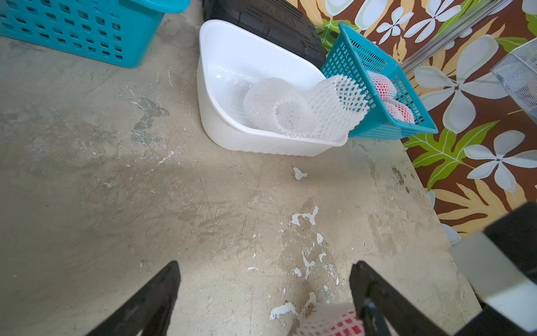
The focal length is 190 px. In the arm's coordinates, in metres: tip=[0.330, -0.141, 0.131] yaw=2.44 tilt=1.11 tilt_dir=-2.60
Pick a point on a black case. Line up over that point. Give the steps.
Black case: at (271, 19)
Spot straight below the gripper: (201, 280)
Gap right in the image ≈ 0.033 m
Gap up in the image ≈ 0.364 m
Image right, in the arm's axes = (cos(yaw), sin(yaw)) = (cos(2.44), sin(2.44)) = (-0.764, 0.645)
Image up, in the arm's axes = (-sin(yaw), cos(yaw)) = (-0.645, -0.764)
Move = gap right × image right + gap up × image up = 0.033 × (-0.764, 0.645) + 0.364 × (-0.645, -0.764) = (-0.260, -0.257) m
New position = tip + move = (0.330, -0.141) + (-0.260, -0.257) = (0.070, -0.398) m
Distance to move = √((-0.260)² + (-0.257)²) = 0.366 m
Lined up before the move (within 0.02 m)? 0.366 ≥ 0.02, so no
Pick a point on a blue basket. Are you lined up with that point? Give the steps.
Blue basket: at (355, 56)
Spot straight below the gripper: (201, 280)
Gap right in the image ≈ 0.216 m
Gap up in the image ≈ 0.372 m
Image right, in the arm's axes = (cos(yaw), sin(yaw)) = (cos(2.44), sin(2.44)) = (-0.764, 0.645)
Image up, in the arm's axes = (-sin(yaw), cos(yaw)) = (-0.645, -0.764)
Move = gap right × image right + gap up × image up = 0.216 × (-0.764, 0.645) + 0.372 × (-0.645, -0.764) = (-0.405, -0.145) m
New position = tip + move = (0.330, -0.141) + (-0.405, -0.145) = (-0.075, -0.286) m
Distance to move = √((-0.405)² + (-0.145)²) = 0.430 m
Lined up (within 0.02 m)? 0.430 ≥ 0.02, so no
